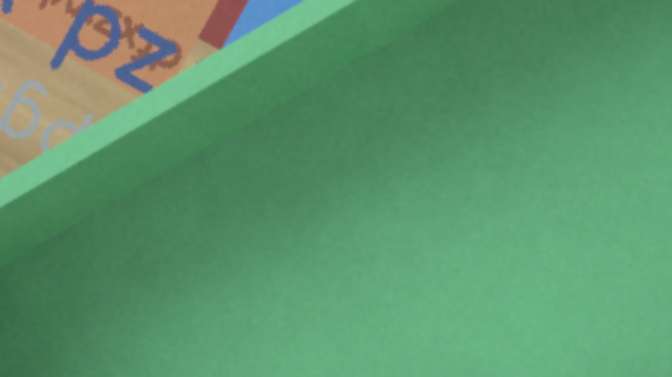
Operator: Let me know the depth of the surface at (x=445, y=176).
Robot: 18.7 centimeters.
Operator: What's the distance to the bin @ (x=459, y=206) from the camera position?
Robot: 18.8 centimeters.
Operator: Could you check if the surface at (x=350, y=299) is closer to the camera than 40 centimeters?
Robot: Yes.
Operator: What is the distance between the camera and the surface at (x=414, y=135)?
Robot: 18.7 centimeters.
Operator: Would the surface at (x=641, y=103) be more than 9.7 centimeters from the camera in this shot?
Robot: Yes.
